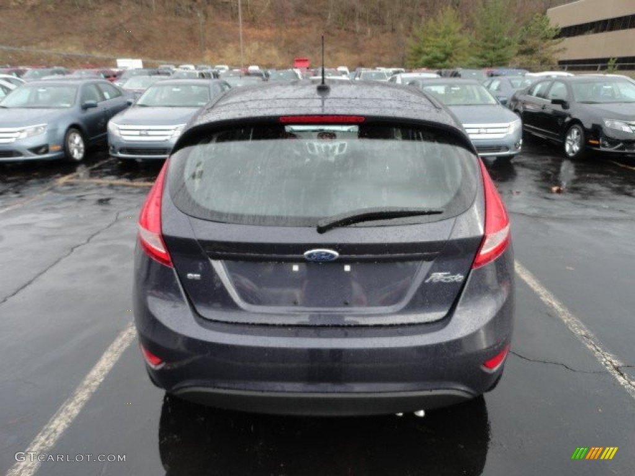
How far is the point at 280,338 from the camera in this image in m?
2.12

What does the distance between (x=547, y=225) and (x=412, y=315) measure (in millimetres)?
4698

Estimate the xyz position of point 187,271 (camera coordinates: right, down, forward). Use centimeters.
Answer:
(-57, 15, 222)

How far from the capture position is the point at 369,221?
2.18 meters

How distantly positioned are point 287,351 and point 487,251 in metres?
0.99

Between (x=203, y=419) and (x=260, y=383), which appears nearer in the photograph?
(x=260, y=383)

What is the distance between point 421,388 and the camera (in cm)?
216

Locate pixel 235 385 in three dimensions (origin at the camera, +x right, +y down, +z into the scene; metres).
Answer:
(-0.35, 0.64, 2.17)

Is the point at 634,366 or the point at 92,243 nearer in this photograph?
the point at 634,366

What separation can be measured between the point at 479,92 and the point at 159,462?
32.8 ft

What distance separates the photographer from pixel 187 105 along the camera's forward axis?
10352 mm

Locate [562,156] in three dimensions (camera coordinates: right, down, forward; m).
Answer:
(5.29, -1.76, 10.86)

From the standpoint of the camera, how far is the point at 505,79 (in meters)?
17.7

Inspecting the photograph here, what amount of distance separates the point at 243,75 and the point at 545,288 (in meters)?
24.5

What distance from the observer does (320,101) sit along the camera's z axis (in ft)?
8.55

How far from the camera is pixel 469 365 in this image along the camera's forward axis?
86.4 inches

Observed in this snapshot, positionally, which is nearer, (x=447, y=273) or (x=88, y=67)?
(x=447, y=273)

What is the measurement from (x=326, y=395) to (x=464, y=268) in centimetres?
82

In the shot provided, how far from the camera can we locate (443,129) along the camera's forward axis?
2443 mm

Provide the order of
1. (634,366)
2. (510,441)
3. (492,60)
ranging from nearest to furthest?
(510,441)
(634,366)
(492,60)

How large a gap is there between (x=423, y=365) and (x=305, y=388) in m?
0.51

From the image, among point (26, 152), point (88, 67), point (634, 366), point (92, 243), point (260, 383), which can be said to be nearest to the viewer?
point (260, 383)

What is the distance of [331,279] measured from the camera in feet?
7.07
